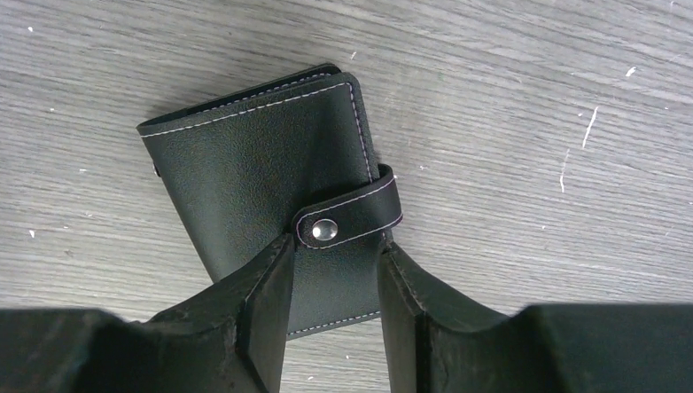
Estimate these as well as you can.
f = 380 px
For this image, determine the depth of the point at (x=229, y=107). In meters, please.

The point at (x=229, y=107) appears at a camera distance of 0.123 m.

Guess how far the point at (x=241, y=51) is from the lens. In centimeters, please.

From the viewpoint of this photo, the point at (x=241, y=51) is 13.3 cm away.

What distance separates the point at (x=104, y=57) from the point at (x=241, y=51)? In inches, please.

From the point at (x=104, y=57) to the point at (x=241, y=51) it is 1.8 in.

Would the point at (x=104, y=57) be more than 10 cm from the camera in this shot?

yes

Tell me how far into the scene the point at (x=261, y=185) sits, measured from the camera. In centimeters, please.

From the lens, the point at (x=261, y=185) is about 13.5 cm away.

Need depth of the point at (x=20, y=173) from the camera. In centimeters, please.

From the lens, the point at (x=20, y=173) is about 14.0 cm away.

